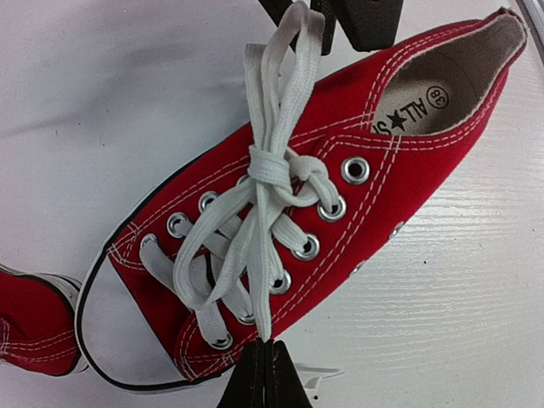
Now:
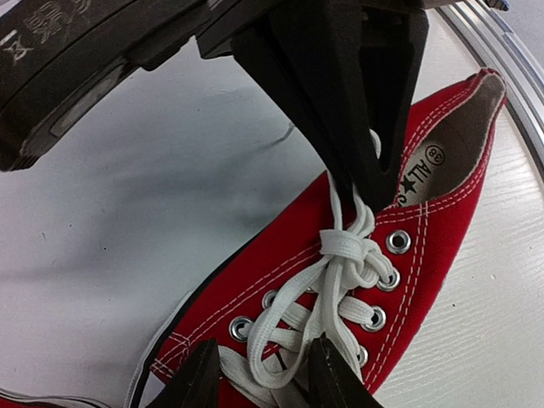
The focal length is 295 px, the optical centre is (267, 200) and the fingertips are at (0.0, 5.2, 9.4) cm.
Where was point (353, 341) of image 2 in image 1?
[277, 265]
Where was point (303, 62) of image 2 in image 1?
out of view
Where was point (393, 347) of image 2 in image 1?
[319, 283]
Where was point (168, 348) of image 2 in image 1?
[123, 235]
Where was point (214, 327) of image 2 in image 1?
[157, 219]
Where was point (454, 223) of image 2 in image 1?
[426, 171]
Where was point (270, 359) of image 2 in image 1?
[198, 259]
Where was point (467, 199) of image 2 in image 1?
[448, 149]
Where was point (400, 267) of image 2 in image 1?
[349, 199]
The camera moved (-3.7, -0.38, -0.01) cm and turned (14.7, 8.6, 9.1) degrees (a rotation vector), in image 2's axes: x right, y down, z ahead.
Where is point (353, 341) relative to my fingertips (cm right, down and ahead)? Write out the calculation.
Match in image 1: (277, 265)
Lens distortion: too large to triangulate
Estimated depth: about 9.0 cm
Right of the camera: about 2.9 cm
Down from the camera: about 4.8 cm
From the fingertips = (right, down, depth) - fingertips = (2.9, 4.8, 9.0) - (0.0, 5.2, 9.4) = (2.9, -0.4, -0.4) cm
Between the fingers? maybe
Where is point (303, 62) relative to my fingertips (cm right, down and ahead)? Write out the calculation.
Match in image 1: out of view, so can't triangulate
Estimated depth: about 7.5 cm
Right of the camera: about 1.0 cm
Down from the camera: about -3.8 cm
From the fingertips = (right, down, depth) - fingertips = (1.0, -3.8, 7.5) - (0.0, 5.2, 9.4) = (1.0, -9.0, -1.9) cm
Between the fingers? no
